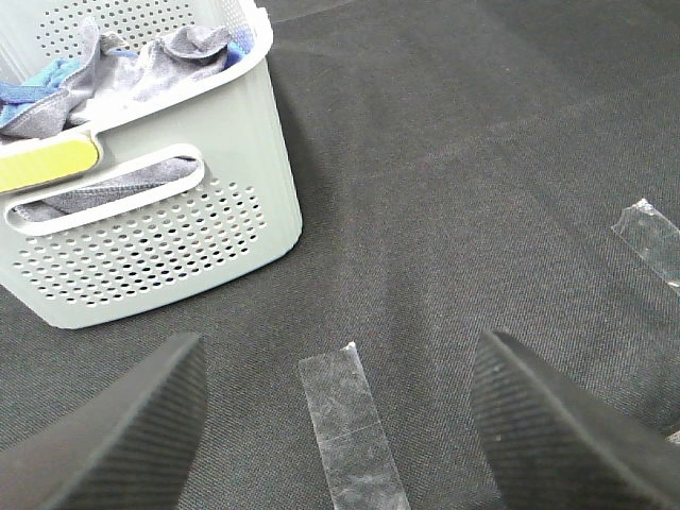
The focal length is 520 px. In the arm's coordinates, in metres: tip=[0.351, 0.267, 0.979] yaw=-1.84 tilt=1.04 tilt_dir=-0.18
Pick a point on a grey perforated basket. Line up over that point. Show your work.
Grey perforated basket: at (159, 239)
Going straight down, the gripper lands: below the image
Gap right in the image: about -0.149 m
Gap up in the image: about 0.180 m
Image right, in the arm's axes = (cos(yaw), sin(yaw)) = (cos(-1.84), sin(-1.84)) = (-0.266, -0.964)
Image up, in the arm's axes = (-sin(yaw), cos(yaw)) = (0.964, -0.266)
Move = gap right * image right + gap up * image up = -0.149 * (-0.266, -0.964) + 0.180 * (0.964, -0.266) = (0.213, 0.096) m
Target = tip + move = (0.351, 0.267) + (0.213, 0.096) = (0.564, 0.363) m
Length of the move = sqrt(0.213^2 + 0.096^2) = 0.234 m
Lined up to begin with (within 0.02 m)? 0.234 >= 0.02, so no
